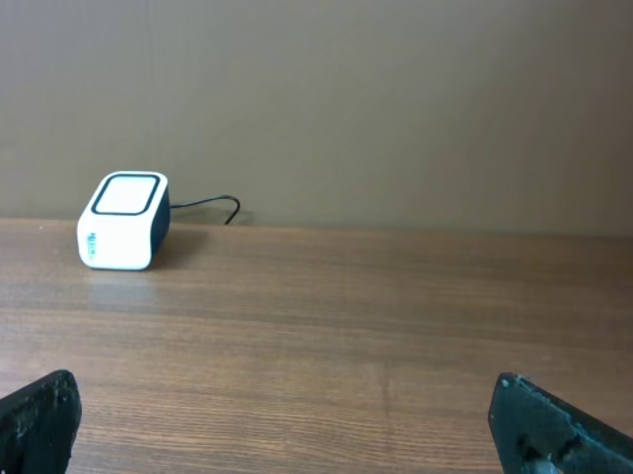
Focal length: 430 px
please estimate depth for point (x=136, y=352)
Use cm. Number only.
37.1
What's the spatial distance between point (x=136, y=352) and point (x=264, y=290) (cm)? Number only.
15.2
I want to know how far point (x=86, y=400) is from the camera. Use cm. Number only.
31.9
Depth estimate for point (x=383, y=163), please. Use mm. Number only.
603
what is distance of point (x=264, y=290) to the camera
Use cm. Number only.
47.4
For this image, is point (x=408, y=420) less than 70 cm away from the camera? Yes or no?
Yes.
